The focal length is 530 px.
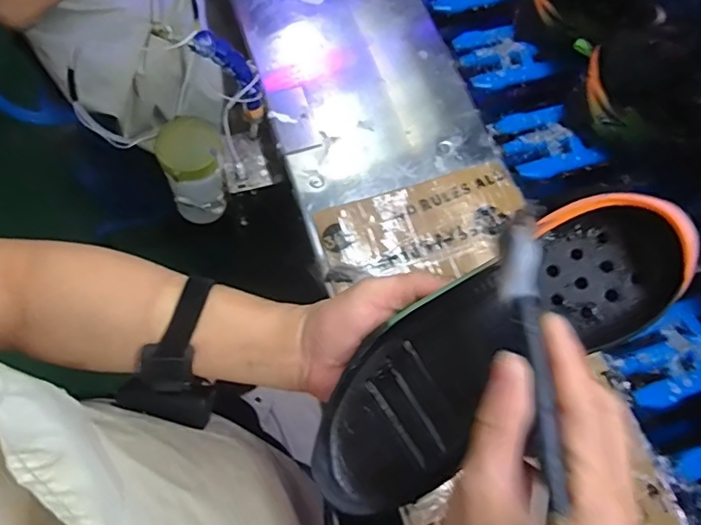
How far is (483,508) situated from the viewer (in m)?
0.24

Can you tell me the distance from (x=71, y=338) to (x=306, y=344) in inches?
6.49

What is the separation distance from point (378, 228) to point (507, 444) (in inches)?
13.85

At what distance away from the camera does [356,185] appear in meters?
0.60

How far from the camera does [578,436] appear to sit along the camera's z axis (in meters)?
0.23

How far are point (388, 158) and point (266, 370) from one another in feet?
1.04

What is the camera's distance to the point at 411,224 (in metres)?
0.57

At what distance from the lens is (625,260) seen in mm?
314

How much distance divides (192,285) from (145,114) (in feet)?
1.78

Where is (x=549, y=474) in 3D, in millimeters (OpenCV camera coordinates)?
(85, 91, 230)

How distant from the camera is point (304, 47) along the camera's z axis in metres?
0.68

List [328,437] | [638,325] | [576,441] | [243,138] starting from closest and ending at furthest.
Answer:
1. [576,441]
2. [638,325]
3. [328,437]
4. [243,138]

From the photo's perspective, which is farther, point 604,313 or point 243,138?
point 243,138

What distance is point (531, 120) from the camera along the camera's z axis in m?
0.69

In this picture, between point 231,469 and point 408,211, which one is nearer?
point 231,469

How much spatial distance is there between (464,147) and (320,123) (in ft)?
0.56

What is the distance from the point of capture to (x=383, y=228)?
1.871ft

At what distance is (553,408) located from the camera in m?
0.24

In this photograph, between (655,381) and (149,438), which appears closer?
(149,438)

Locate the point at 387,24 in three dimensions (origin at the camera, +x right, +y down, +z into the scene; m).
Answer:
(0.048, -0.311, 0.693)

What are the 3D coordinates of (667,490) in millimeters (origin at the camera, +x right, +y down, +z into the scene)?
(290, 209, 491)

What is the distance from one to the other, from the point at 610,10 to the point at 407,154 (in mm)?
324

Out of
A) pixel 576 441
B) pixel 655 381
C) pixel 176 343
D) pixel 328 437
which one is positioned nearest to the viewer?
pixel 576 441
